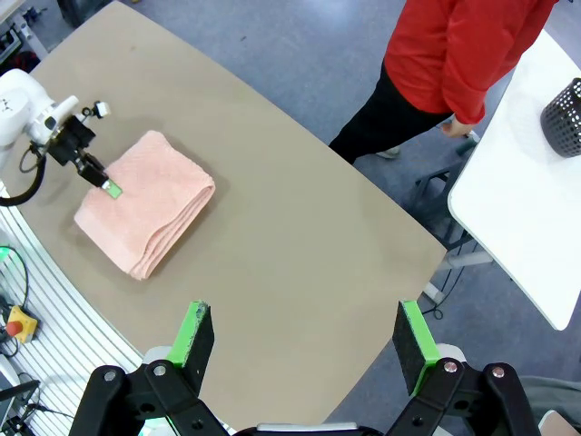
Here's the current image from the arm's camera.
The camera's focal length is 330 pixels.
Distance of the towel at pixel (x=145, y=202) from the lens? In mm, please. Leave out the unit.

595

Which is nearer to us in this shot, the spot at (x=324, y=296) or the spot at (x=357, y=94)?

spot at (x=324, y=296)

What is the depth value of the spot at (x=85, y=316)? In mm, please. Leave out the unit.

717

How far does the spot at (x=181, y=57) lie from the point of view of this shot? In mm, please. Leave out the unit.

731

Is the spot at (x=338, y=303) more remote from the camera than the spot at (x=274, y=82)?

nope

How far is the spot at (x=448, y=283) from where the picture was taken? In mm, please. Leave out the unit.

1635

